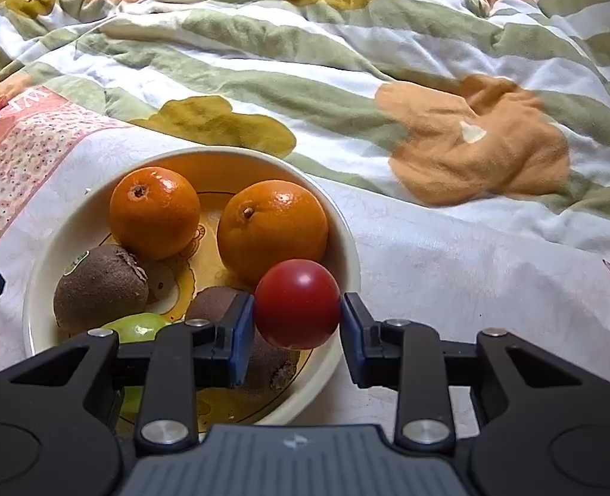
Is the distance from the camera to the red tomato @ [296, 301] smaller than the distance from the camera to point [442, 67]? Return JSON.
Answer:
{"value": true}
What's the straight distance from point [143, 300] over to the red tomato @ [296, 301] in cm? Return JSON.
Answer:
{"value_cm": 13.2}
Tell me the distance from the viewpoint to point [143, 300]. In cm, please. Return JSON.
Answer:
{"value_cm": 23.6}
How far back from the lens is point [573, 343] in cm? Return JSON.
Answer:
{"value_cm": 22.3}
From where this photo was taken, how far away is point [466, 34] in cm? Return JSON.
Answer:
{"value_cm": 61.6}
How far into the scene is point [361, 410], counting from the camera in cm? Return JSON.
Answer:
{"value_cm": 22.2}
